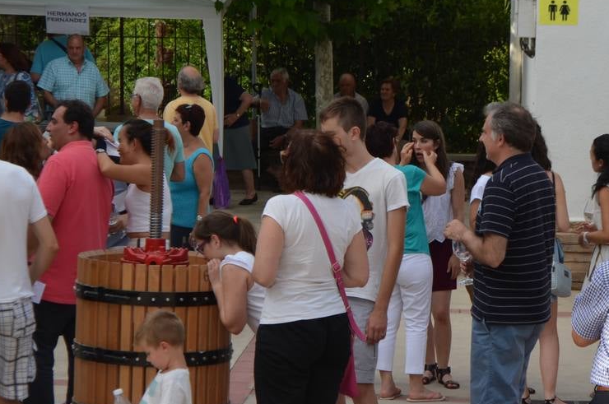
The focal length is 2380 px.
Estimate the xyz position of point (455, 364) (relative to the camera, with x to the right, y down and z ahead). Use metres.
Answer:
(1.08, 1.16, 16.99)

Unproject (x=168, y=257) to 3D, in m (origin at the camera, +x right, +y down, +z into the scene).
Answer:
(-0.60, 0.24, 10.48)

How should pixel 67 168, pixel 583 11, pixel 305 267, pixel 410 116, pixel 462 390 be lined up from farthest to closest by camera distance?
pixel 410 116
pixel 583 11
pixel 462 390
pixel 67 168
pixel 305 267

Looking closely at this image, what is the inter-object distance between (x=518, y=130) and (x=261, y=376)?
182 centimetres

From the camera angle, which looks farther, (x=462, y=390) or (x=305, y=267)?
(x=462, y=390)

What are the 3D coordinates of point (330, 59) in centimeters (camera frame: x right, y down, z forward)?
(31, -171, 2858)

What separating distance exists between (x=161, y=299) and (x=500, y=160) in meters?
1.73

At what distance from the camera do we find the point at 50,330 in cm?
1265

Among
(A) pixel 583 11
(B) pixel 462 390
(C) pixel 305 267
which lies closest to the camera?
(C) pixel 305 267

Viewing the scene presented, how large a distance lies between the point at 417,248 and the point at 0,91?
1450 cm

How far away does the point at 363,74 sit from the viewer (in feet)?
111

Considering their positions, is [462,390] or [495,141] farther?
[462,390]

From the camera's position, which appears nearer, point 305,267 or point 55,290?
point 305,267

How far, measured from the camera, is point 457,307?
20.4 metres

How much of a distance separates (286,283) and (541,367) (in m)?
5.25

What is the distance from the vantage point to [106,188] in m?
12.9

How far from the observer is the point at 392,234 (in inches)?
425

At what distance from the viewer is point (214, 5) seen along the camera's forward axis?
91.0 ft

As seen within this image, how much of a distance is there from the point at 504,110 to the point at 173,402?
248 centimetres

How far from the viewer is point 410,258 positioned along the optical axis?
47.0 ft

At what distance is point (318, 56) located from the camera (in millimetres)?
28518

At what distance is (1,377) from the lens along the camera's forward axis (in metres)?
10.4

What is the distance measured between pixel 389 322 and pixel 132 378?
11.7 feet
